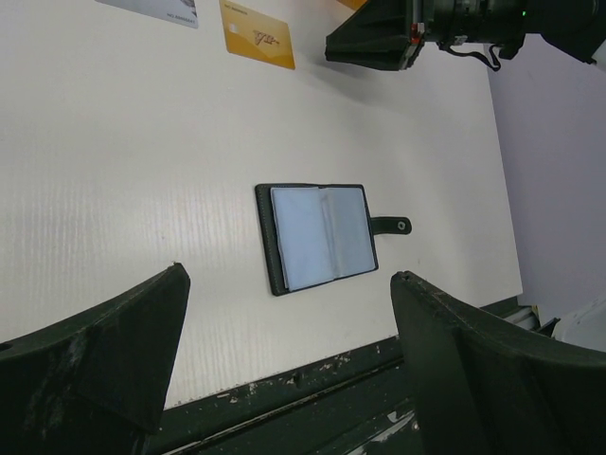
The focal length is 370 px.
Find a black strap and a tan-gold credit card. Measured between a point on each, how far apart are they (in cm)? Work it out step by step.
Black strap: at (383, 225), depth ≈ 44.8 cm
Tan-gold credit card: at (256, 35), depth ≈ 36.9 cm
Difference across the image ≈ 23.7 cm
Depth difference = 44.8 − 36.9 = 7.9 cm
Distance = √(difference across the image² + depth difference²) = √(23.7² + 7.9²) = 25.0 cm
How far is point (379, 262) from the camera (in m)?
0.449
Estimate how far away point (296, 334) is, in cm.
34.9
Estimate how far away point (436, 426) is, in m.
0.099
